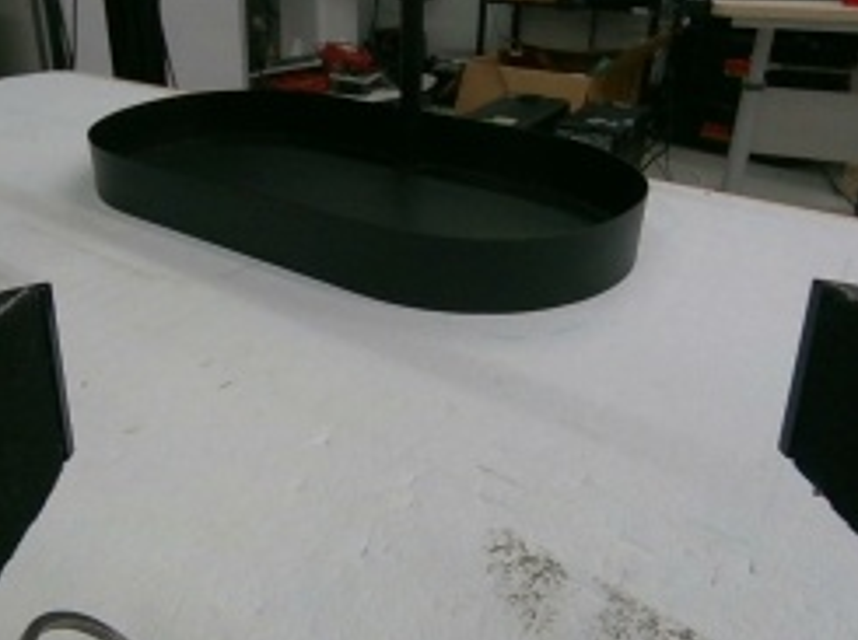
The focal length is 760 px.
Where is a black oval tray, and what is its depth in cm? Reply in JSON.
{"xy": [453, 215], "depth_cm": 36.6}
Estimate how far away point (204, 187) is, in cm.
32.7
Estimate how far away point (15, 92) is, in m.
0.64
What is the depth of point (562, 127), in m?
1.73
